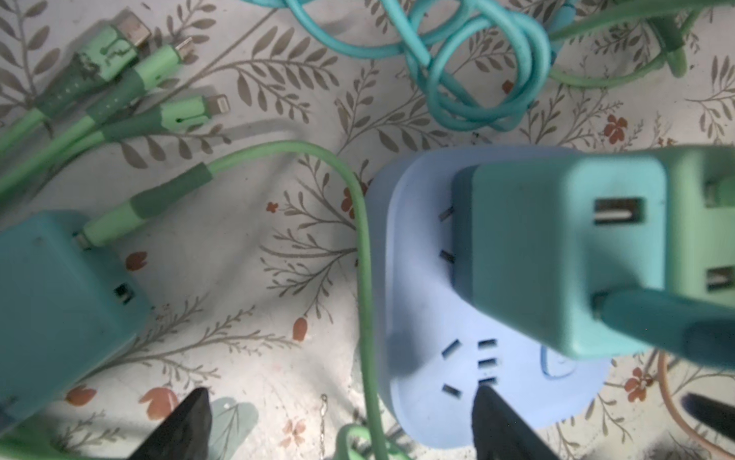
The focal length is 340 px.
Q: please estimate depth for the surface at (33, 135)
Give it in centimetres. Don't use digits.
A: ten centimetres
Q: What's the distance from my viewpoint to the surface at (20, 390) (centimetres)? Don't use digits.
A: eight centimetres
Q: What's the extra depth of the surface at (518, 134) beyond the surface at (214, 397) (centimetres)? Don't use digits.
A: four centimetres
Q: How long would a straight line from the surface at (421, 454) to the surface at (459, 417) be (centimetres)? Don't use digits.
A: five centimetres
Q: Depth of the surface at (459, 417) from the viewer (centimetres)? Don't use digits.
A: twelve centimetres
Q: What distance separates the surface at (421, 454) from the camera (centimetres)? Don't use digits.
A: sixteen centimetres
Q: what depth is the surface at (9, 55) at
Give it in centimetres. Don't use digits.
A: nine centimetres
